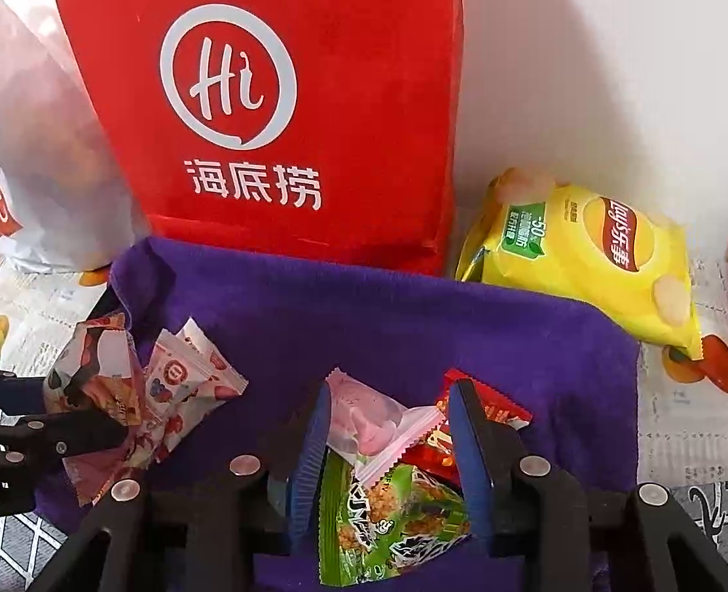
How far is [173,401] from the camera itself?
0.643 feet

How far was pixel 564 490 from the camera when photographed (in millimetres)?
67

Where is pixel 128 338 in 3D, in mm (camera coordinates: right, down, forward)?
(-106, 20, 158)

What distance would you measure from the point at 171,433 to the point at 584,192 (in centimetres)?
31.5

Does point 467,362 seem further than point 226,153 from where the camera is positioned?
Yes

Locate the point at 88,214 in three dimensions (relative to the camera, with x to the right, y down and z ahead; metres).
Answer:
(-0.226, -0.064, 0.268)

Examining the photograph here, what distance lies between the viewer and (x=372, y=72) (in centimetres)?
14.9

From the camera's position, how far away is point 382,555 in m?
0.151

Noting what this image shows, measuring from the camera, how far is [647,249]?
0.757ft

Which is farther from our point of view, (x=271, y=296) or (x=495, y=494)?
(x=271, y=296)

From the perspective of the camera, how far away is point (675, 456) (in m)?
0.179

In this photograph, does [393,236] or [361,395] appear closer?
[361,395]

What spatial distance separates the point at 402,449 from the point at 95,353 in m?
0.143

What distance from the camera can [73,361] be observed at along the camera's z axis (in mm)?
138

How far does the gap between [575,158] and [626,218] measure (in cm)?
6.6

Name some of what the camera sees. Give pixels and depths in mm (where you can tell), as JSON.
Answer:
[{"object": "yellow chip bag", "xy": [584, 254], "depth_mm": 230}, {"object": "small red packet", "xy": [496, 410]}, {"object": "pink packet", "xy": [369, 418], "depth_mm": 185}, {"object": "cloth", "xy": [382, 313], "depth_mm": 251}, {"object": "tall red paper bag", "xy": [277, 69], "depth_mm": 160}, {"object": "green packet", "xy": [387, 522], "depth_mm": 149}]

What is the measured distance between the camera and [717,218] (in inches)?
10.20

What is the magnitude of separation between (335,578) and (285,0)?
0.251 m
